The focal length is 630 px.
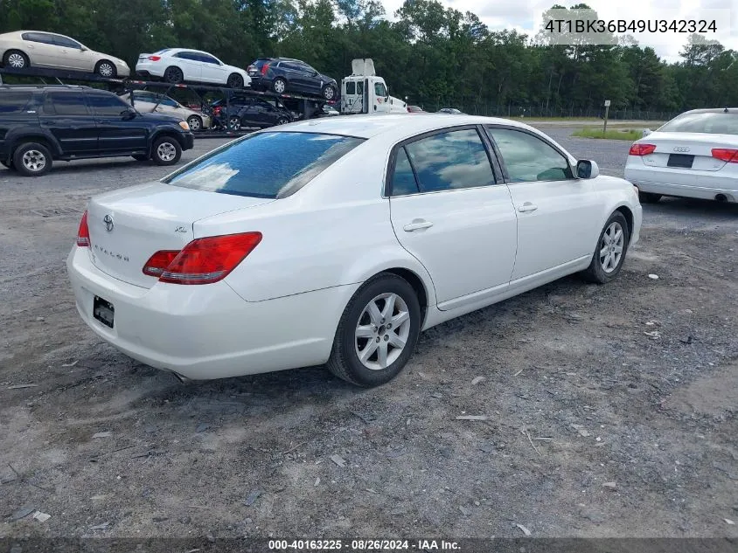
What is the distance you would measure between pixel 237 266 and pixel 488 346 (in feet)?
7.07

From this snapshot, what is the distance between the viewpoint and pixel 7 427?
3.36 metres

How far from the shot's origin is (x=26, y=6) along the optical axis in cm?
4720

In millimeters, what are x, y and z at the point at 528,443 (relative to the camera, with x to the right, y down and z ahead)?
(822, 860, 3253)

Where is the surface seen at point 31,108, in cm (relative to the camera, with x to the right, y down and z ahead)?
(-667, -331, 1245)

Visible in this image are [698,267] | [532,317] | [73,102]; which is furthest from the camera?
[73,102]

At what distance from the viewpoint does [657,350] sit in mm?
4462

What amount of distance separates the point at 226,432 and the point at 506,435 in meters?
1.48

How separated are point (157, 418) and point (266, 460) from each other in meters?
0.78

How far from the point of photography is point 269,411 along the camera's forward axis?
3.57m

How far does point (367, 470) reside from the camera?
3.01 meters

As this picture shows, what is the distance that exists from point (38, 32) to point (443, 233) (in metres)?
18.8

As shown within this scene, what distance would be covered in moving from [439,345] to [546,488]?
1.76 m

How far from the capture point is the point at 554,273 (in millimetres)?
5134

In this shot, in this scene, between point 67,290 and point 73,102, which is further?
point 73,102

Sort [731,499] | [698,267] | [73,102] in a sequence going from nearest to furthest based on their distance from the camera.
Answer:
[731,499] < [698,267] < [73,102]

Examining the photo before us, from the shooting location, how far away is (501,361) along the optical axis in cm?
427

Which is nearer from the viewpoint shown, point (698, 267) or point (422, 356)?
point (422, 356)

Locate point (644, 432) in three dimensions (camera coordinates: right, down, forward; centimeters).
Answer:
(147, 83, 336)

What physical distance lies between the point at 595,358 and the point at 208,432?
2.60 meters

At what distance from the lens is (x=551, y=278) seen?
5.13 meters

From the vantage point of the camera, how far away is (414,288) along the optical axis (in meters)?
3.99

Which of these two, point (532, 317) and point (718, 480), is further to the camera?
point (532, 317)
